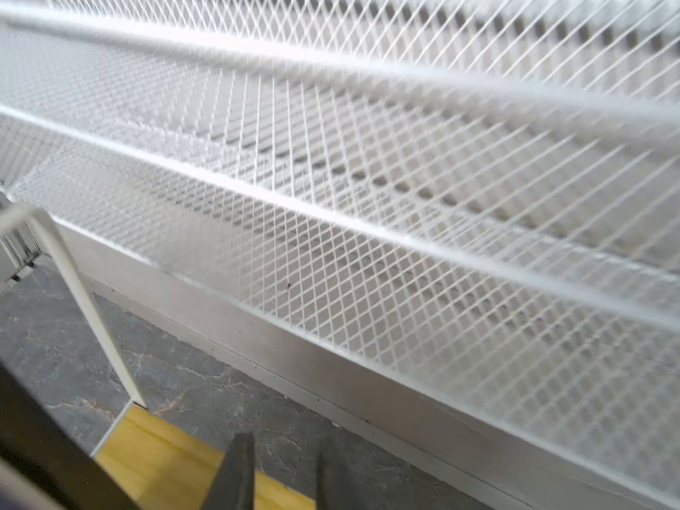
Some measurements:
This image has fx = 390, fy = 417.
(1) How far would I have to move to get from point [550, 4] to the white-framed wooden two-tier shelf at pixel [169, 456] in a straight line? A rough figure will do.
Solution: 27 cm.
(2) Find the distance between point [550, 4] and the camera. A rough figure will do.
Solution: 15 cm.
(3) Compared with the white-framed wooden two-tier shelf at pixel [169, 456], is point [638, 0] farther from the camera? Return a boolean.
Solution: False
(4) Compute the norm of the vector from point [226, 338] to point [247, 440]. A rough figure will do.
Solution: 40 cm.
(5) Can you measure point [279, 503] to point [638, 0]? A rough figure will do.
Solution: 25 cm.
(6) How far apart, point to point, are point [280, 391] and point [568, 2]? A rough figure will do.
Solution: 43 cm.
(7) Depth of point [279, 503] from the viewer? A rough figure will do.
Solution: 21 cm.
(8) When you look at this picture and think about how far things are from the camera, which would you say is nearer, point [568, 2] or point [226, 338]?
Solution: Point [568, 2].
